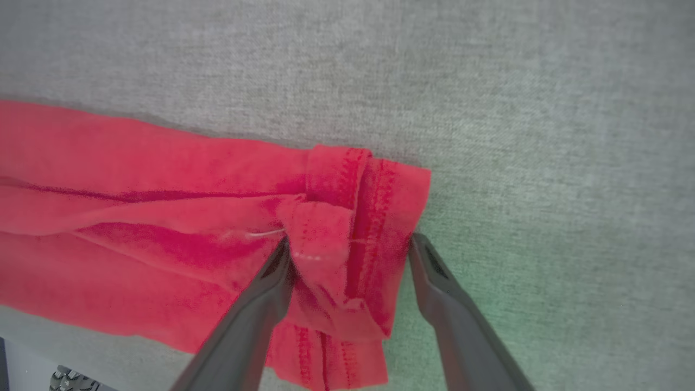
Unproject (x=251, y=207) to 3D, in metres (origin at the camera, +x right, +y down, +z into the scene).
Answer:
(-0.035, 0.004, 0.098)

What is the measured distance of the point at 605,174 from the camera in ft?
0.282

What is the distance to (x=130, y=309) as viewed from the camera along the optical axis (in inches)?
5.03

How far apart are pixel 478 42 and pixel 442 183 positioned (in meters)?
0.049

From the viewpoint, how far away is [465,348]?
0.062m

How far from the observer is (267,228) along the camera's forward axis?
0.327ft

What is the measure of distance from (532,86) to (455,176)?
1.52 inches

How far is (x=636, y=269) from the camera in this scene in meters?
0.087

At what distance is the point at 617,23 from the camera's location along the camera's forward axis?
0.082m

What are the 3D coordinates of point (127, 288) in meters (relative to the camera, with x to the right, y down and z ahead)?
(-0.106, 0.045, 0.127)

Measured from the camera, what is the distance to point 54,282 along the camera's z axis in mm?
134

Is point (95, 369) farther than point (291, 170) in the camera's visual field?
Yes

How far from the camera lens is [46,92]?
4.90 inches

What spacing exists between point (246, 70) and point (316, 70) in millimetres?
28

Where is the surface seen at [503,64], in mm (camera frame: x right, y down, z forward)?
(53, -44, 89)

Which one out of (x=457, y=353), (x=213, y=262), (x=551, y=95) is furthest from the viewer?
(x=213, y=262)

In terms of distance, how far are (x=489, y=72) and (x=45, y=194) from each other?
194 millimetres

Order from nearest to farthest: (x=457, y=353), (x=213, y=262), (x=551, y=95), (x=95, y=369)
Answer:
(x=457, y=353), (x=551, y=95), (x=213, y=262), (x=95, y=369)

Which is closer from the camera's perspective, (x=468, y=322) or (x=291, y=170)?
(x=468, y=322)

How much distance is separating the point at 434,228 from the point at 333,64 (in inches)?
2.77

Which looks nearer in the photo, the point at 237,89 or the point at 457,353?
the point at 457,353

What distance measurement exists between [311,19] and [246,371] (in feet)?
0.369

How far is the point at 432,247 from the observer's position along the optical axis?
0.087 meters
